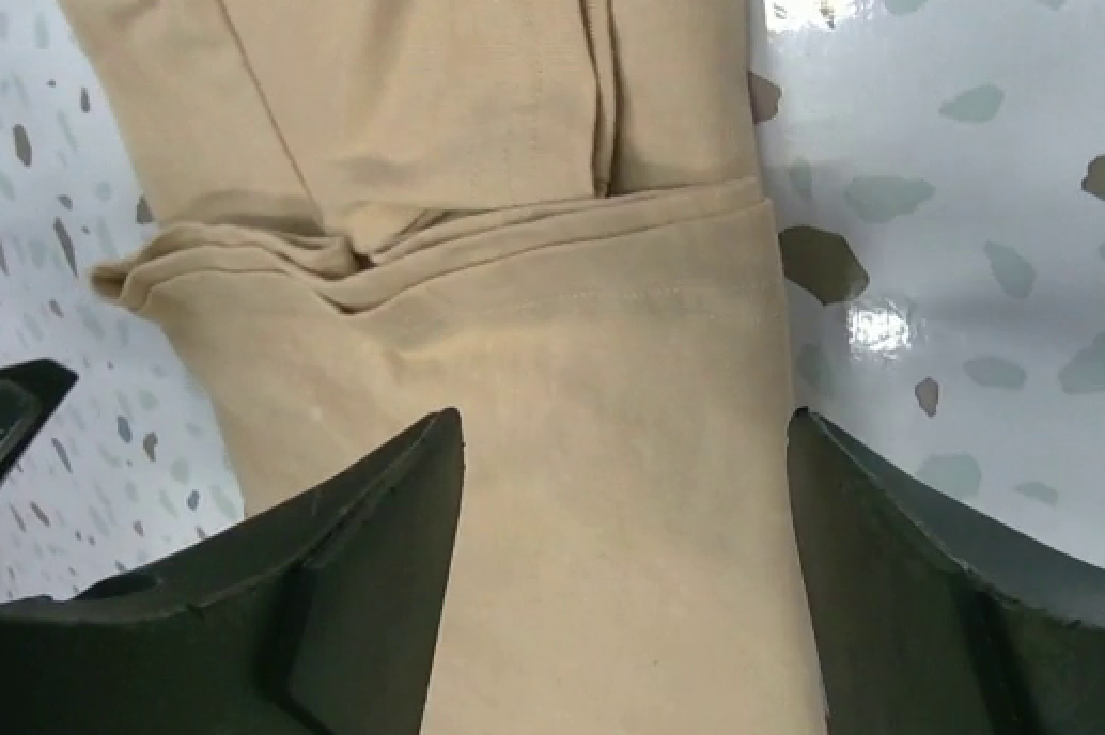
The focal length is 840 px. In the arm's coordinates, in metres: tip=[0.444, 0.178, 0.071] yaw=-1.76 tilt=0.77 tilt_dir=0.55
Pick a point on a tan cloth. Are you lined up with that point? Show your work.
Tan cloth: pixel (415, 52)
Where the gripper would land if lowered vertically: (740, 355)
Offset right in the image ≈ -0.092 m
Offset up in the image ≈ 0.064 m
Image right, in the arm's axes = (cos(yaw), sin(yaw)) = (cos(-1.76), sin(-1.76)) = (-0.188, -0.982)
Image up, in the arm's axes = (-sin(yaw), cos(yaw)) = (0.982, -0.188)
Move = offset right · image right + offset up · image up = -0.092 · (-0.188, -0.982) + 0.064 · (0.982, -0.188) = (0.080, 0.078) m
Target = tip + move = (0.444, 0.178) + (0.080, 0.078) = (0.524, 0.256) m
Length of the move = √(0.080² + 0.078²) = 0.112 m
Lined up (within 0.02 m)? 0.112 ≥ 0.02, so no
